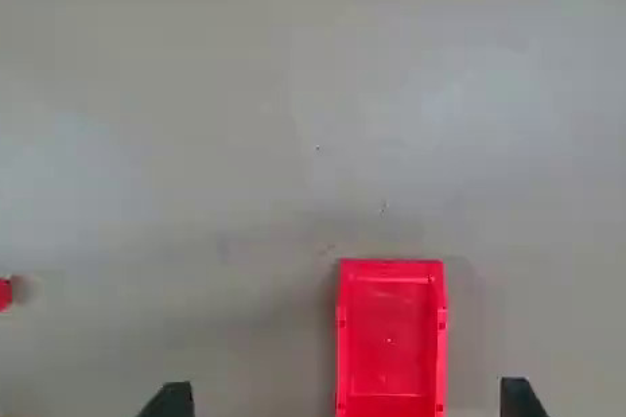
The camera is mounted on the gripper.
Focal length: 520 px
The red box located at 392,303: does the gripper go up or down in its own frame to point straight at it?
down
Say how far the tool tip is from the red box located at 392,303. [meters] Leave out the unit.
0.43
